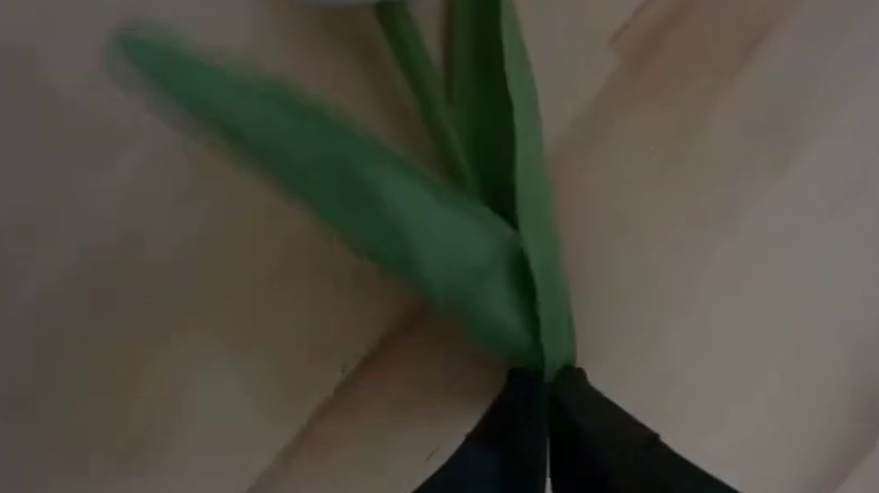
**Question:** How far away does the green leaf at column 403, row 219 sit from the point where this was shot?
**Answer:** Roughly 0.090m.

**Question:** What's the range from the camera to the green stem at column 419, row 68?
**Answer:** Close to 0.087m.

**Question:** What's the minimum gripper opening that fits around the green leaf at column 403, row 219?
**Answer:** About 0.015m.

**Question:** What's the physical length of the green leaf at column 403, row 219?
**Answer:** Roughly 0.074m.

